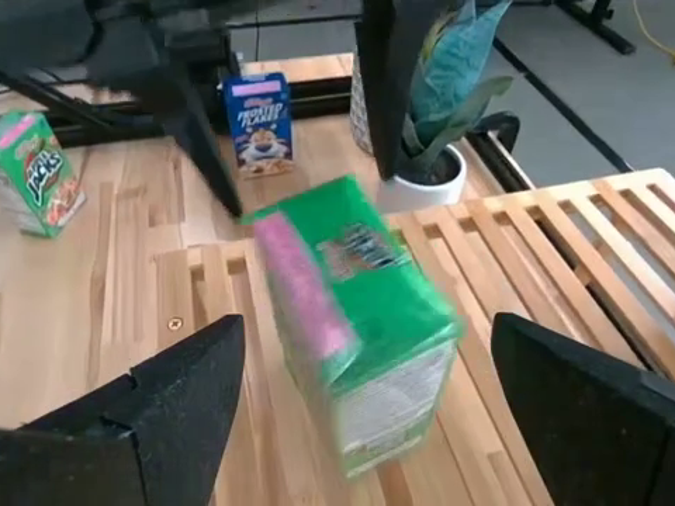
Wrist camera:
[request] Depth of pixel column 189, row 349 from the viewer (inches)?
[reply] Roughly 3.3in.
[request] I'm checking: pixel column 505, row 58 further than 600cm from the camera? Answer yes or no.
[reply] No.
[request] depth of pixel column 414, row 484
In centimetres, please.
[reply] Roughly 21.5cm.
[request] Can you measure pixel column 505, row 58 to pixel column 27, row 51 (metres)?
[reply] Roughly 2.988m.
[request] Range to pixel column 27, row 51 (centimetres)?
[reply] Roughly 14.6cm.
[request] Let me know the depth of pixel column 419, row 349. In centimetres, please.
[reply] Roughly 12.9cm.
